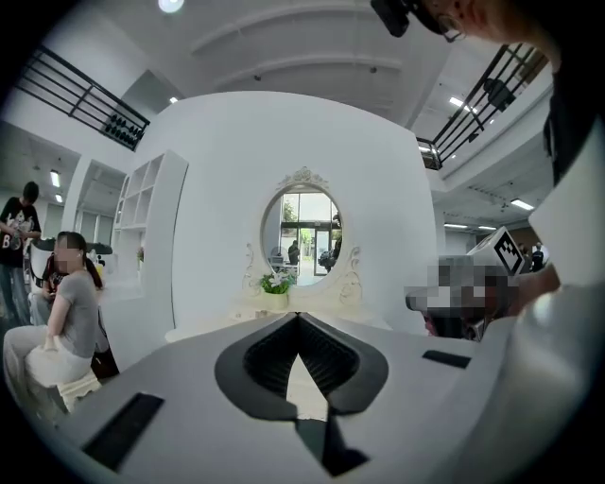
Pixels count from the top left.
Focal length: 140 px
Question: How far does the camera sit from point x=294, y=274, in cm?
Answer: 79.0cm.

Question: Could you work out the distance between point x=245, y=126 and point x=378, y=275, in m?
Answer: 1.472m.

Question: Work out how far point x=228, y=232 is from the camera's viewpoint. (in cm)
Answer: 86.1cm.

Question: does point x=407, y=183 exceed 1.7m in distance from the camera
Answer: No.

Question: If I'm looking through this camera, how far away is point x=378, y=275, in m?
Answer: 0.693m.

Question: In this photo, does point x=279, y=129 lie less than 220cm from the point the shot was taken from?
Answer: Yes.

